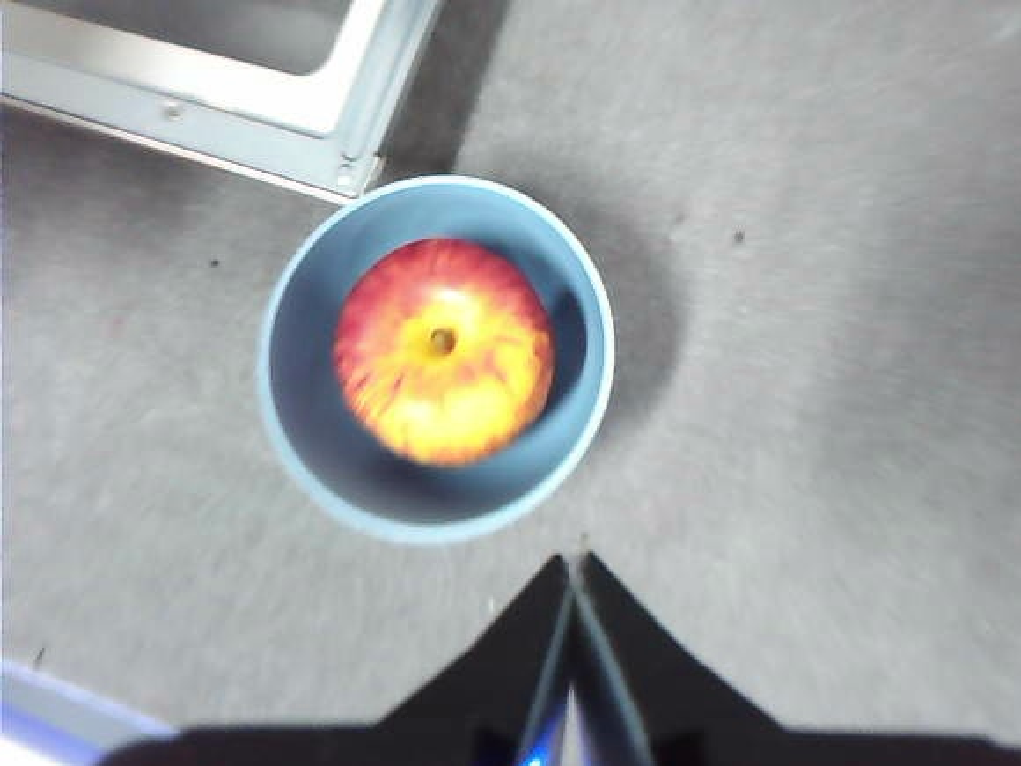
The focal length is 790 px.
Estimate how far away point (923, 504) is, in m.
0.29
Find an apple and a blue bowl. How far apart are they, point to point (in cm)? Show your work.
Apple: pixel (444, 353), depth ≈ 25.8 cm
Blue bowl: pixel (389, 497), depth ≈ 28.1 cm
Offset across the image ≈ 5.4 cm
Depth offset = 28.1 - 25.8 = 2.3 cm
Straight-line distance = sqrt(offset across the image^2 + depth offset^2) = sqrt(5.4^2 + 2.3^2) = 5.9 cm
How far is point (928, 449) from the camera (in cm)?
29.4
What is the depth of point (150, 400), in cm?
33.9
